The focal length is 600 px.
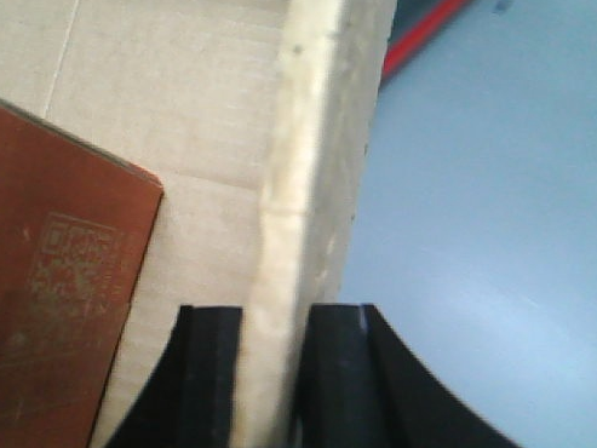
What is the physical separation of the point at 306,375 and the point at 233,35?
202 mm

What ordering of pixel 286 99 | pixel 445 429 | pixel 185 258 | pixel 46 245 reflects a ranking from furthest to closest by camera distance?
1. pixel 185 258
2. pixel 46 245
3. pixel 286 99
4. pixel 445 429

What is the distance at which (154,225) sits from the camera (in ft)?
0.810

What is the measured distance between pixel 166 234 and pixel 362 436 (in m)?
0.186

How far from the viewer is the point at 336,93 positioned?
11.0 centimetres

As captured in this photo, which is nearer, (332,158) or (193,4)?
(332,158)

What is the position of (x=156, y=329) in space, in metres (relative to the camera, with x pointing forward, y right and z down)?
(0.252, -0.059, 0.044)

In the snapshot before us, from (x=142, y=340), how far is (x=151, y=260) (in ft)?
0.110

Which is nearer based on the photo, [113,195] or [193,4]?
[113,195]

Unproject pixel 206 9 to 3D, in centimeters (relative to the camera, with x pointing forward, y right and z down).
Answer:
(26.6, -4.2, -9.8)

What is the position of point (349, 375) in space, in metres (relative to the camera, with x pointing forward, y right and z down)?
(0.096, 0.008, 0.024)

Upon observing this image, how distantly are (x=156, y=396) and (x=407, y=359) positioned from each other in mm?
40

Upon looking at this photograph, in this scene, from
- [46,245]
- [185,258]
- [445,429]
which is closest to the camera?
[445,429]

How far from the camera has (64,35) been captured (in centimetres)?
28.1

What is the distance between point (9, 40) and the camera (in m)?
0.286

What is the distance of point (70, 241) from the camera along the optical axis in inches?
7.44

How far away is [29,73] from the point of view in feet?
0.922

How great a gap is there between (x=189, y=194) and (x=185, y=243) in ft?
0.072

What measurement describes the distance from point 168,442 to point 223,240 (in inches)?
6.91

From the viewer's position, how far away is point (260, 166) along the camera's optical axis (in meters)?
0.267

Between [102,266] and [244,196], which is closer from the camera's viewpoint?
[102,266]

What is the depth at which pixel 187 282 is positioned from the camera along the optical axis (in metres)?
0.249

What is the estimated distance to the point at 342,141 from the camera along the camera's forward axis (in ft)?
0.412
